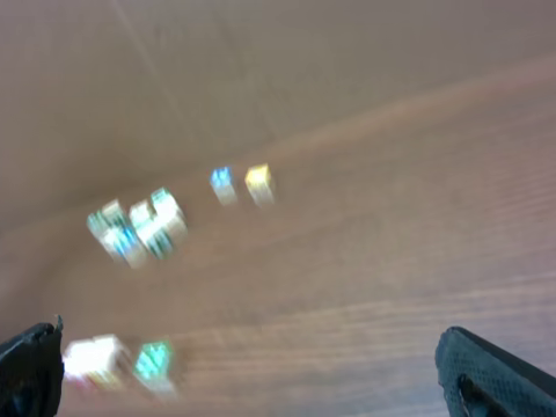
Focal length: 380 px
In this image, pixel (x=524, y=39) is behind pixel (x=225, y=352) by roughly 18.6 cm.
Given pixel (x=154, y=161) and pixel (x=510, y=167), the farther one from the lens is pixel (x=154, y=161).
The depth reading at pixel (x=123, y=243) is 51.0 cm.
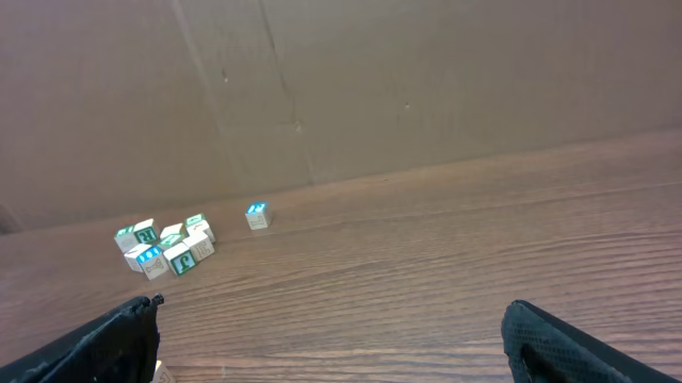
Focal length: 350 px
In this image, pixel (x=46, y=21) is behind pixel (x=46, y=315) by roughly 12.9 cm.
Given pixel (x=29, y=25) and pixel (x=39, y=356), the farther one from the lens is pixel (x=29, y=25).
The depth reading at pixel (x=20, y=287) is 55.6 cm.
